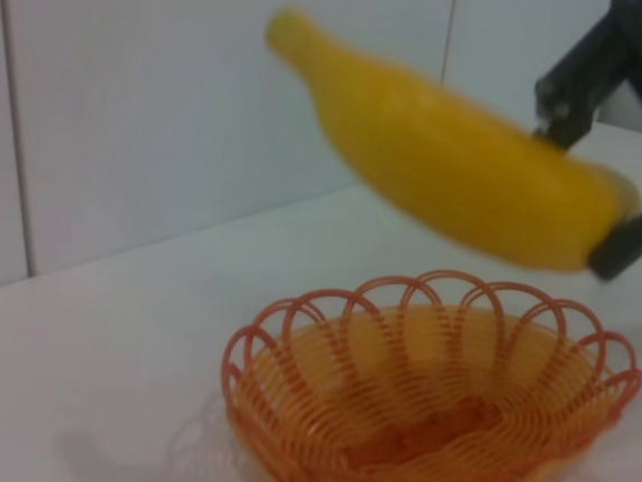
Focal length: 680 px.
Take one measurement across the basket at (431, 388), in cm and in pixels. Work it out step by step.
True size ≈ 16.3 cm
Edge pixels: (221, 375), (641, 375)
Size in pixels = 641 - 221 = 420 px
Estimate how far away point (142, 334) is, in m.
0.356
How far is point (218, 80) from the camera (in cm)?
44.5
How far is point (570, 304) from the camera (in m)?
0.330
